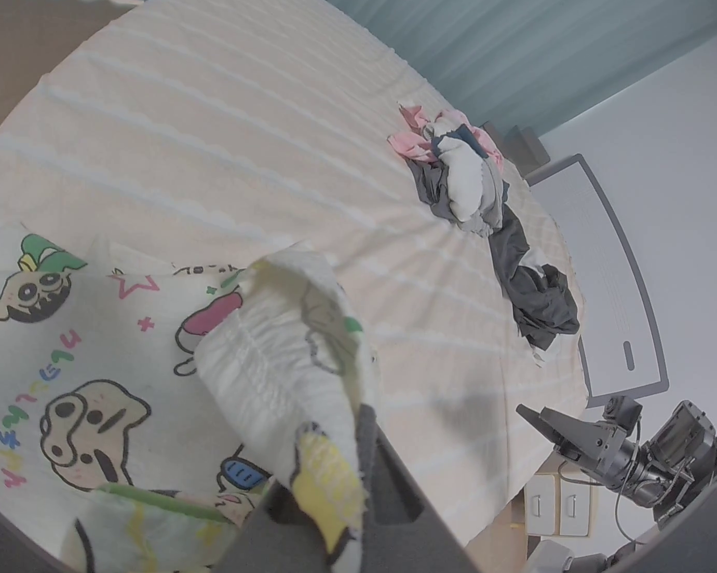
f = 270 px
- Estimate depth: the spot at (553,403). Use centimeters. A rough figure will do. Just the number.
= 67
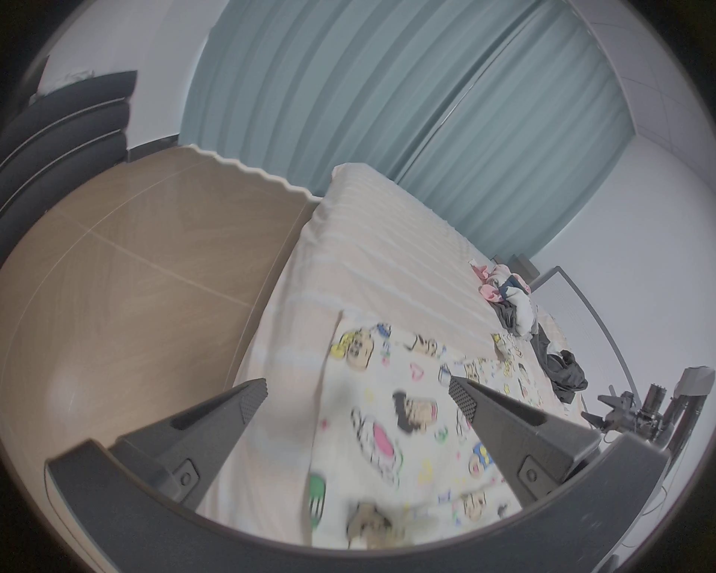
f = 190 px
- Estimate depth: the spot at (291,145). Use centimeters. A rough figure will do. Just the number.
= 109
